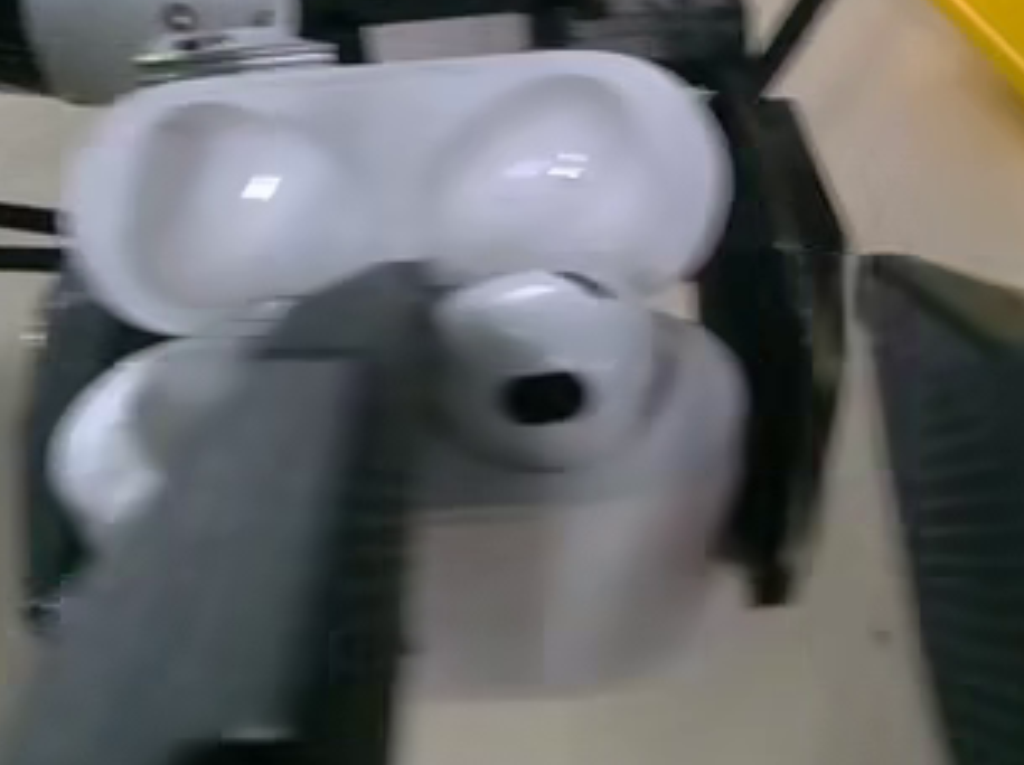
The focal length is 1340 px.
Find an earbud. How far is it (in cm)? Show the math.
Location: (548, 377)
Opposite edges: (448, 370), (656, 370)
Apparent size = 656 - 448 = 208 px
Real size: about 1.6 cm
Distance = focal length * real size / apparent size = 1340 * 1.6 / 208 = 10.3 cm
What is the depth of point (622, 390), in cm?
10.2
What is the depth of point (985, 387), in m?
0.08
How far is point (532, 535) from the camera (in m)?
0.10
